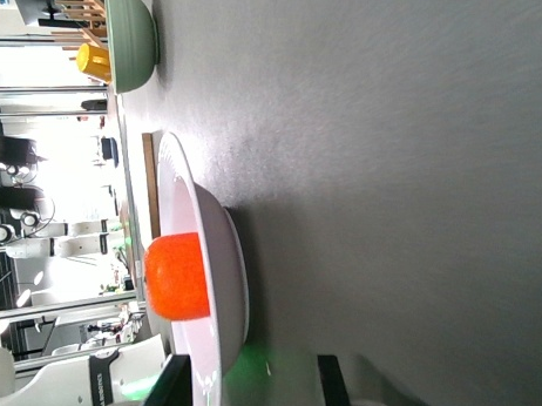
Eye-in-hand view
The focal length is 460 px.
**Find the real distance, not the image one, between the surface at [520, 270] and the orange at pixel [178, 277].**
~23.2 centimeters

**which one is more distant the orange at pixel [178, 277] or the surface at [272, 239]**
The orange at pixel [178, 277]

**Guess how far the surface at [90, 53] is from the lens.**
~100.5 centimeters

